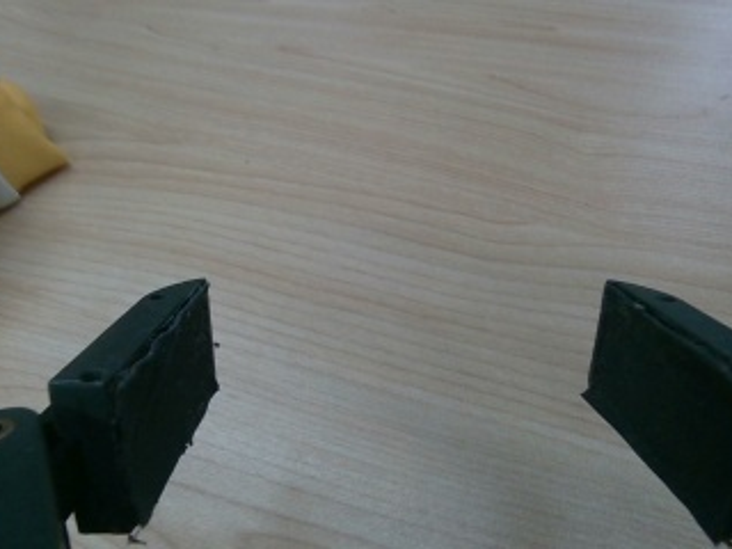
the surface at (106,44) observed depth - 28.6 cm
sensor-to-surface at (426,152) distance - 21.1 cm
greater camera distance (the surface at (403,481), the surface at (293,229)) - the surface at (293,229)
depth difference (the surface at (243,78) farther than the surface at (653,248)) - 8.2 cm
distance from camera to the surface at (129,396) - 6.4 cm
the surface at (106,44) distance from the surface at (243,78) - 9.9 cm
